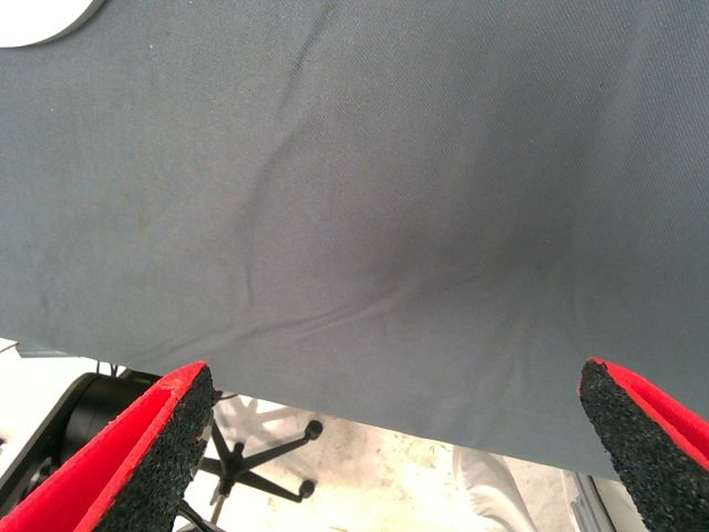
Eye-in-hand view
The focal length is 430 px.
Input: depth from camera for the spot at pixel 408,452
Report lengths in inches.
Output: Around 69.8 inches.
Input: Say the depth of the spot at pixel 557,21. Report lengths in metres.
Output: Around 0.162 metres.
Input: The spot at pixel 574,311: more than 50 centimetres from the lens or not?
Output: No.
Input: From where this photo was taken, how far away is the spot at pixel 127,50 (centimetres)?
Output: Around 17.6 centimetres.
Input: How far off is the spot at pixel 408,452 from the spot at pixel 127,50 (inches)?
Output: Around 72.0 inches.
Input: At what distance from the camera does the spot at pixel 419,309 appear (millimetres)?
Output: Around 235 millimetres.
